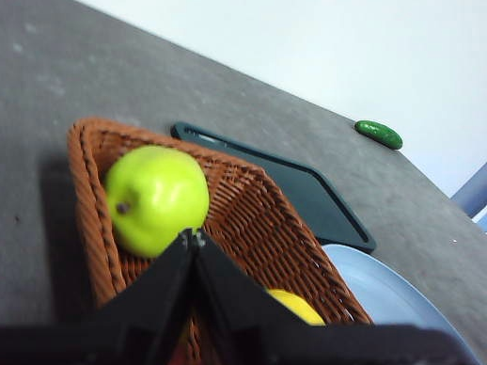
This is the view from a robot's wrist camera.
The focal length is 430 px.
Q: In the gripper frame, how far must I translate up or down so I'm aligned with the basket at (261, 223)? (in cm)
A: down: 10.9 centimetres
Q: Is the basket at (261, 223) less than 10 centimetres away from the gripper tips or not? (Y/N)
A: N
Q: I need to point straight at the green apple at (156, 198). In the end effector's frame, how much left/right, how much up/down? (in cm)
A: left: 2.2 centimetres, down: 4.0 centimetres
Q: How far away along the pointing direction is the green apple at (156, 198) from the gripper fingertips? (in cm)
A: 11.3 centimetres
